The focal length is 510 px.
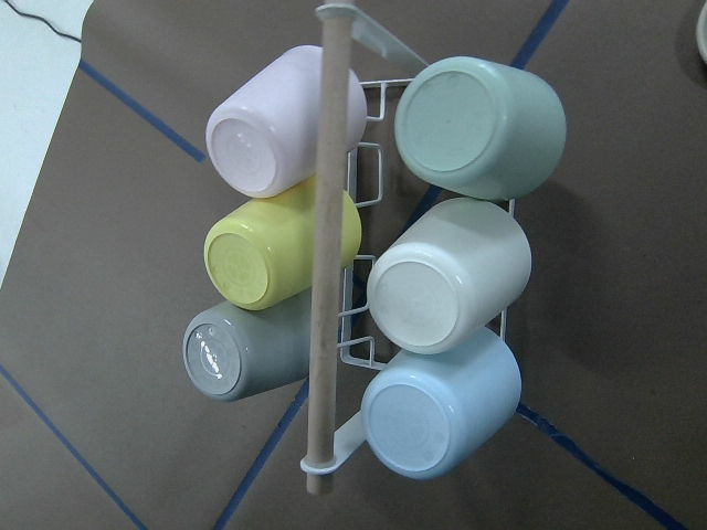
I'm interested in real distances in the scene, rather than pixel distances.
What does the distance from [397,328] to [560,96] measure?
21.5cm

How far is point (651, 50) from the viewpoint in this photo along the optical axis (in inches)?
13.07

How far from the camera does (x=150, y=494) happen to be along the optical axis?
0.575 m

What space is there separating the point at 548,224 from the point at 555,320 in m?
0.070

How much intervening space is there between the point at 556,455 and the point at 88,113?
1.824 feet

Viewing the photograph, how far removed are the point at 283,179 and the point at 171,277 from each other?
28.2 cm

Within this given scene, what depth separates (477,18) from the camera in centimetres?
37.3

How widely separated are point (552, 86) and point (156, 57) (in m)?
0.369

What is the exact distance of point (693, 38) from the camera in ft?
1.056

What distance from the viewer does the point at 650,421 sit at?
0.356 m

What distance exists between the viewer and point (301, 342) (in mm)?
330

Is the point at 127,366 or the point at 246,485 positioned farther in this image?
the point at 127,366

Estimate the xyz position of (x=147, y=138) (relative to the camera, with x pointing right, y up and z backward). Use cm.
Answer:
(-20.8, 13.1, -51.8)

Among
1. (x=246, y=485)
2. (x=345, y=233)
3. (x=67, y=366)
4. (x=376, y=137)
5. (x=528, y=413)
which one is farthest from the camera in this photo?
(x=67, y=366)

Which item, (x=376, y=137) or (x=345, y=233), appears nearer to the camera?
(x=345, y=233)

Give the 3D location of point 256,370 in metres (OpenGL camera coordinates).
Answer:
(-0.058, -0.061, -0.305)

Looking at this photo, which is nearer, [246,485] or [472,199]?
[472,199]

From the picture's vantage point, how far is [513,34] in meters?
0.364

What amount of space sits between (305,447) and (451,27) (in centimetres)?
38.0

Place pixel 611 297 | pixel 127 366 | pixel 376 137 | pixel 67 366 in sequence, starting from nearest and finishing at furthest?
pixel 611 297, pixel 376 137, pixel 127 366, pixel 67 366

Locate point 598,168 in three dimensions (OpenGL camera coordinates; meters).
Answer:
(0.168, 0.069, -0.353)

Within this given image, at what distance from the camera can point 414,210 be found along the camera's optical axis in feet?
1.347

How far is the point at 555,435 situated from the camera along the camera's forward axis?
1.259 ft
